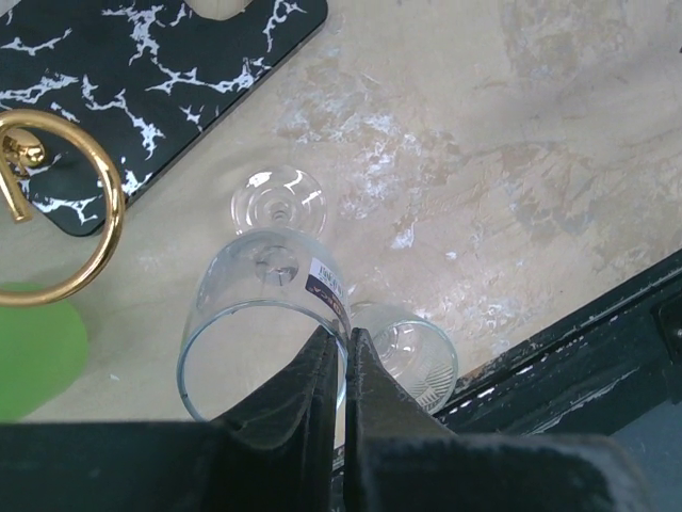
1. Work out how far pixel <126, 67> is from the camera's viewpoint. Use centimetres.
Approximately 33.6 centimetres.
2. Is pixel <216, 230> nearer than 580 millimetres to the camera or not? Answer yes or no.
Yes.
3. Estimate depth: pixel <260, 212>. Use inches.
Approximately 14.9 inches.
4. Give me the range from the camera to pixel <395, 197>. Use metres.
Approximately 0.399 metres.
